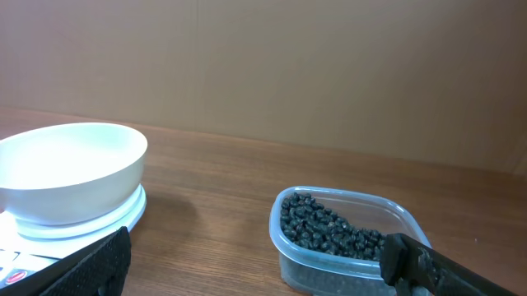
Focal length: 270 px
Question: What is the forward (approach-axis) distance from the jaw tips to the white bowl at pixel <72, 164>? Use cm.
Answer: Around 25.0 cm forward.

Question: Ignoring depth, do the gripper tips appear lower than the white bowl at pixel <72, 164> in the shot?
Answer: Yes.

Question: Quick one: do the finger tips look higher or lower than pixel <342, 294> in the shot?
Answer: The finger tips are higher in the shot.

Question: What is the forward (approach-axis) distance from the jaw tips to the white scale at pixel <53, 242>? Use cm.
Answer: Around 14.1 cm forward.

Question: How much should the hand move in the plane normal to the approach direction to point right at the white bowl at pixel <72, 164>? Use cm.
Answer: In the gripper's frame, pointing the fingers straight at the white bowl at pixel <72, 164> calls for a shift of 26.4 cm to the left and 10.3 cm down.

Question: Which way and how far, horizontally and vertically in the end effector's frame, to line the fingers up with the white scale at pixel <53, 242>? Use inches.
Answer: To center the white scale at pixel <53, 242> on the tool axis, the gripper moves 8.7 in to the left and 5.4 in down.

